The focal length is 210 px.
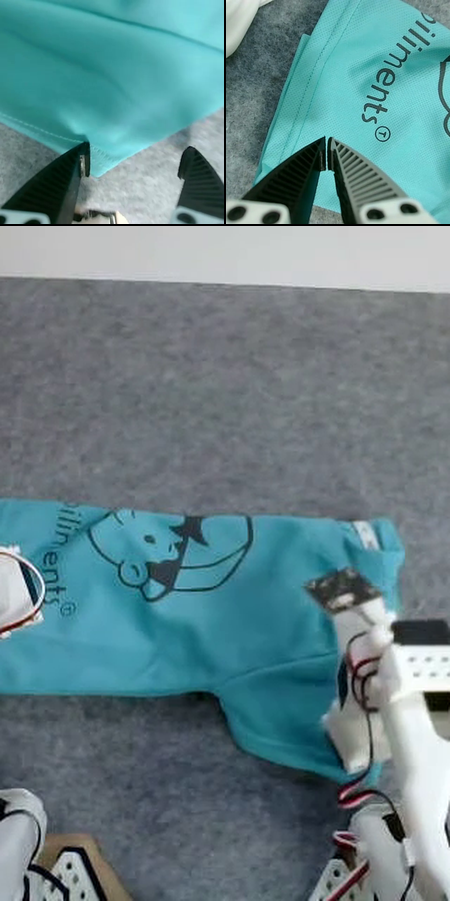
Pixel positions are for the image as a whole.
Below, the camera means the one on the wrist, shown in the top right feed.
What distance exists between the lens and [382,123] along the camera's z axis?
15.4cm

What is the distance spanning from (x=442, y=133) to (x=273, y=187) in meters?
0.128

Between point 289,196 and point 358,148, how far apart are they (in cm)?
7.6

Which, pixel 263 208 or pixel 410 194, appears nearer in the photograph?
pixel 263 208

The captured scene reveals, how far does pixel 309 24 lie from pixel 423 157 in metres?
0.128

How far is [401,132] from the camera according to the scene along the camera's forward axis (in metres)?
0.156

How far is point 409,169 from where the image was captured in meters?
0.161

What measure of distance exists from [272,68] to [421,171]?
0.134m

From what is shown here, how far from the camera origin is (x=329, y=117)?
146mm

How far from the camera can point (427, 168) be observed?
16.3cm

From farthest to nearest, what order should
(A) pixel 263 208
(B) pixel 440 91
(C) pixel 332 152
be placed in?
(B) pixel 440 91 → (C) pixel 332 152 → (A) pixel 263 208

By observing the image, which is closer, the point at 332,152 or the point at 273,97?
the point at 332,152

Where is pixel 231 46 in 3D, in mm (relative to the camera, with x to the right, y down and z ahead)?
(-67, -41, 133)

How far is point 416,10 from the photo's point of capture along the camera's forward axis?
146mm

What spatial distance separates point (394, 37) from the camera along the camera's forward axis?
14.8 cm

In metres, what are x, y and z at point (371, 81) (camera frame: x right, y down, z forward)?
(0.024, -0.022, 0.150)

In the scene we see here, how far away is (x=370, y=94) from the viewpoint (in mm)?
151

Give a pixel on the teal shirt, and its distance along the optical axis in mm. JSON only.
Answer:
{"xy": [397, 70], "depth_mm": 151}
